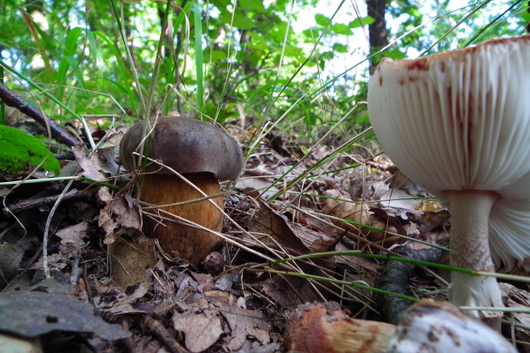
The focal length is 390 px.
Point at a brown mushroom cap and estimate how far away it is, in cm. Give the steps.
Pixel: (185, 148)
Edges: (122, 138), (242, 156)
Size in the image = sqrt((242 - 122)^2 + (156 - 138)^2) = 121 px
Real size: about 7.3 cm
Distance = focal length * real size / size in the image = 390 * 7.3 / 121 = 23.5 cm
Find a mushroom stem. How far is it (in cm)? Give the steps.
Pixel: (472, 252)
Edges: (467, 191), (479, 317)
Size in the image = sqrt((479 - 467)^2 + (317 - 191)^2) = 127 px
Real size: about 5.7 cm
Distance = focal length * real size / size in the image = 390 * 5.7 / 127 = 17.5 cm
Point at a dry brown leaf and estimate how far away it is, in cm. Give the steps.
Pixel: (359, 218)
Edges: (324, 194), (397, 241)
Size in the image = sqrt((397 - 324)^2 + (241 - 194)^2) = 87 px
Real size: about 6.6 cm
Distance = focal length * real size / size in the image = 390 * 6.6 / 87 = 29.6 cm
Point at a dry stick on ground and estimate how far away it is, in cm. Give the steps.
Pixel: (401, 279)
Edges: (385, 316), (418, 250)
Size in the image = sqrt((418 - 385)^2 + (316 - 250)^2) = 74 px
Real size: about 4.2 cm
Distance = focal length * real size / size in the image = 390 * 4.2 / 74 = 22.1 cm
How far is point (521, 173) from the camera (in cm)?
16.2
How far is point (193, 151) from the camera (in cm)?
23.1
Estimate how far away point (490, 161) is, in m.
0.158
